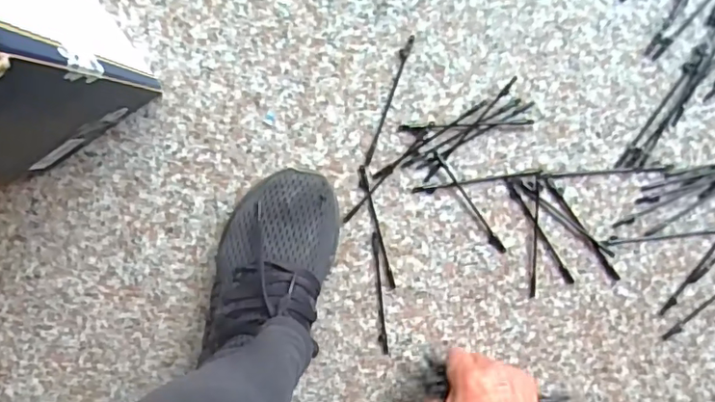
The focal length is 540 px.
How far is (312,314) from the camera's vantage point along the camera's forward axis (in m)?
0.443

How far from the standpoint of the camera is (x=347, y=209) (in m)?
0.488

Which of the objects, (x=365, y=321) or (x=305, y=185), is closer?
(x=305, y=185)

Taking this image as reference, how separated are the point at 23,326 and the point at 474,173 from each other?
43.9cm

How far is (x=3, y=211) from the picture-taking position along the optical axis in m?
0.474

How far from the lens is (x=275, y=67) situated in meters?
0.468

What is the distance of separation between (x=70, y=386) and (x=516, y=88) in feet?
1.627

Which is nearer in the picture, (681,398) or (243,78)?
(243,78)

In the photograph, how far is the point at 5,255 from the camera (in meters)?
0.480

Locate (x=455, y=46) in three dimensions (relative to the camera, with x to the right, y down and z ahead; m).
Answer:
(0.084, -0.133, 0.471)

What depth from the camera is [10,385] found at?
49.7 cm

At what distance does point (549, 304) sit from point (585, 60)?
0.727ft

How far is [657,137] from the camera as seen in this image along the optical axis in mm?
485

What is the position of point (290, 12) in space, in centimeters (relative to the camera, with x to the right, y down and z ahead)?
(-5.7, -16.0, 46.1)

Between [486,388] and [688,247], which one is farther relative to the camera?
[688,247]

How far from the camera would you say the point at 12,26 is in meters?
0.259

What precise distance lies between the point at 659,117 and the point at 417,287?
0.261 meters

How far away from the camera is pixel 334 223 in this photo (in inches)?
18.40

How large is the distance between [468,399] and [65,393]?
0.376 meters

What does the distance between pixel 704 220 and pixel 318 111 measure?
1.193 feet

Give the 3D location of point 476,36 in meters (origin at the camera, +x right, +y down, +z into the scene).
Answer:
(0.102, -0.142, 0.470)
